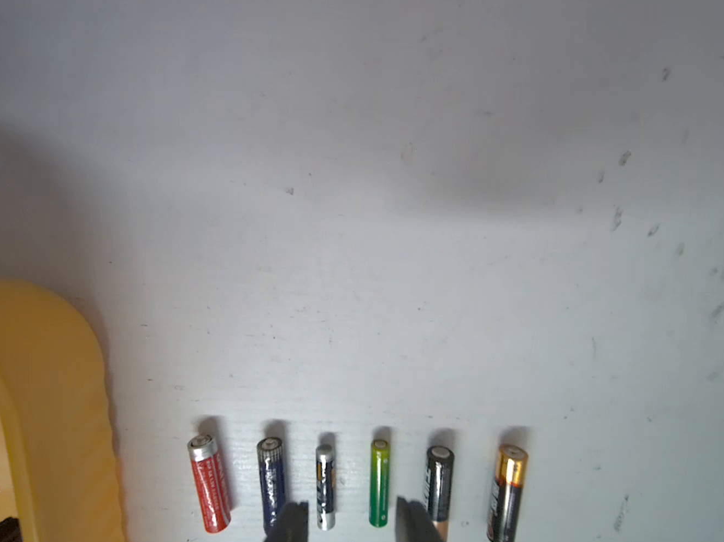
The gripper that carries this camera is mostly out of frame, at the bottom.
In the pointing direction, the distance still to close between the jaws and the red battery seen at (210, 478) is 0.07m.
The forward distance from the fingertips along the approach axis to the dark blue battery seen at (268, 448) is 0.07m.
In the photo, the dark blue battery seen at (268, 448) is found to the left of the gripper.
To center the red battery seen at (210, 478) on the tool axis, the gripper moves 0.07m left and 0.07m down.
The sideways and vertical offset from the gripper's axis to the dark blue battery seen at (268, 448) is 0.04m left and 0.05m down.
